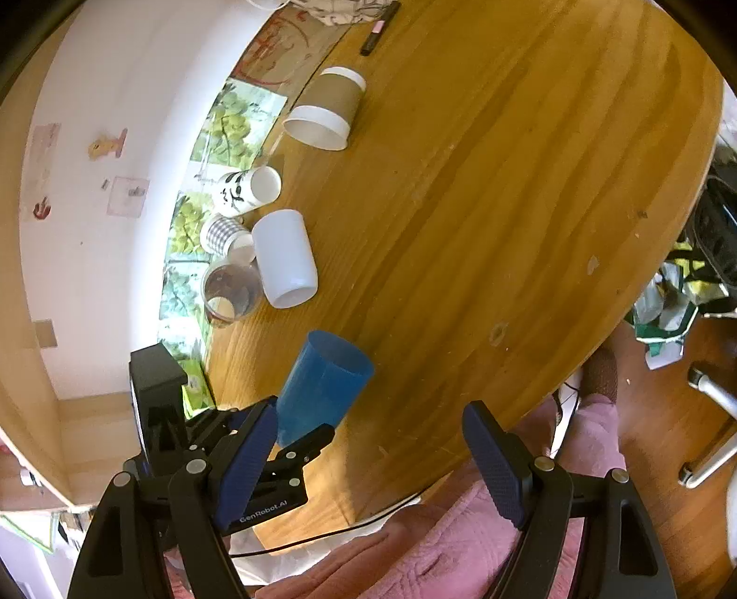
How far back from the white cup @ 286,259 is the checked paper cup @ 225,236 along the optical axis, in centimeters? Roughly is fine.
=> 9 cm
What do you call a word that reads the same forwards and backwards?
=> A palindrome
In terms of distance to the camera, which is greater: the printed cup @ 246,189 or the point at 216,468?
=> the printed cup @ 246,189
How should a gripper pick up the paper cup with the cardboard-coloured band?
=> Grip it gently around the band so that the paper walls don't get crushed.
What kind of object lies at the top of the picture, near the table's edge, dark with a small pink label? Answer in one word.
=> Marker
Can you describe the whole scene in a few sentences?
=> A wooden table is seen at a tilt, with several cups of different colours and patterns gathered along one side. Black gripper parts reach in from the bottom, and someone in pink trousers is by the table. Bags and part of a white-legged piece of furniture can be seen on the floor to the right.
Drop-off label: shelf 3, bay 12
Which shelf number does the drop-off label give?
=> Shelf 3
